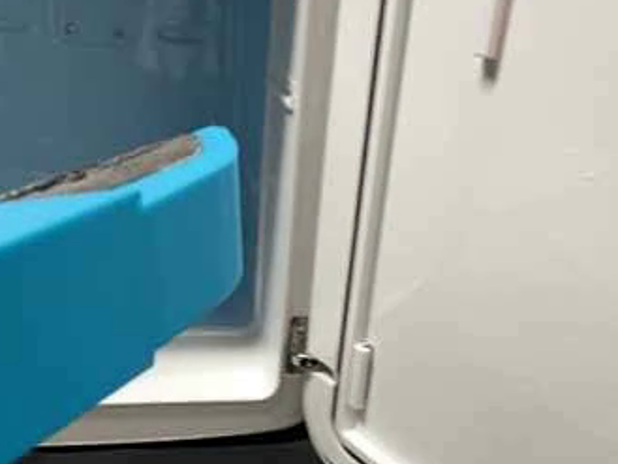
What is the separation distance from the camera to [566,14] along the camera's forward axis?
0.930 feet

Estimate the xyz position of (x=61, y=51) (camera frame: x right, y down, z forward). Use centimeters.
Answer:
(-16.4, -11.9, 55.3)

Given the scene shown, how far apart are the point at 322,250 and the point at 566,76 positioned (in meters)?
0.156

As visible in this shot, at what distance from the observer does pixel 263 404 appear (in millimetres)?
444

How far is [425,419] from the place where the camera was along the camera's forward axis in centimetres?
36.4

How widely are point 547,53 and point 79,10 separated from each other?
355 mm

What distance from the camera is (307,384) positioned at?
1.409 feet

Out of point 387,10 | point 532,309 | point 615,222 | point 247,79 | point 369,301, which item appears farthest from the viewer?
point 247,79

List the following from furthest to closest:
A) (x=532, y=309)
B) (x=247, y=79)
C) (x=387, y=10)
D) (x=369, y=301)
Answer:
1. (x=247, y=79)
2. (x=369, y=301)
3. (x=387, y=10)
4. (x=532, y=309)

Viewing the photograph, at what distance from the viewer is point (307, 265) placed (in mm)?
418

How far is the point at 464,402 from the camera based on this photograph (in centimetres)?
34.3

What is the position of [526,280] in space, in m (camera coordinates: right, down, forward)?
(0.082, 0.019, 0.309)

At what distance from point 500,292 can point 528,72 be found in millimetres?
82

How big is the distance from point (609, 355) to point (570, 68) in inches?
3.88

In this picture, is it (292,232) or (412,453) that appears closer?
(412,453)

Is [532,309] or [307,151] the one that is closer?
[532,309]

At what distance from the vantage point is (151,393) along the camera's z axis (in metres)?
0.439

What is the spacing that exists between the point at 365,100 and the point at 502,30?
0.246 feet

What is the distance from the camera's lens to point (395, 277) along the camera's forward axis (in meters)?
0.369

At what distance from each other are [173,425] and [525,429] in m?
0.202

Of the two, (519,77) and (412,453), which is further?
(412,453)

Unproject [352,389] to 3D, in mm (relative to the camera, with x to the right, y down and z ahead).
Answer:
(21, 77, 394)

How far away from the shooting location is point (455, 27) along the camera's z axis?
0.323 m
